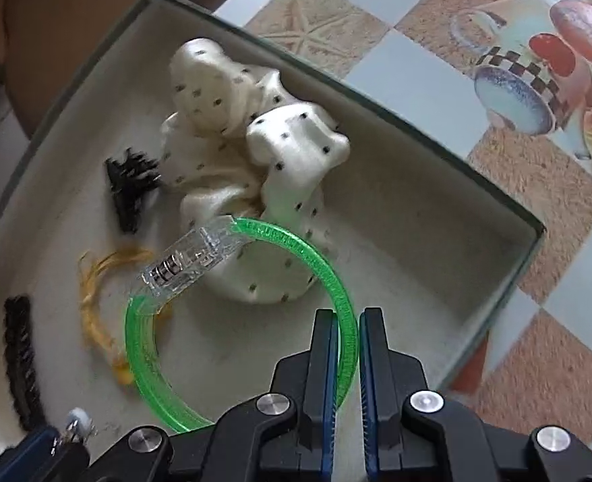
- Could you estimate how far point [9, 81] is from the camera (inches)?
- ~16.7 inches
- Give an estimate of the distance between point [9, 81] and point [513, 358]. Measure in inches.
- ~23.9 inches
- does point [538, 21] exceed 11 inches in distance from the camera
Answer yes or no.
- no
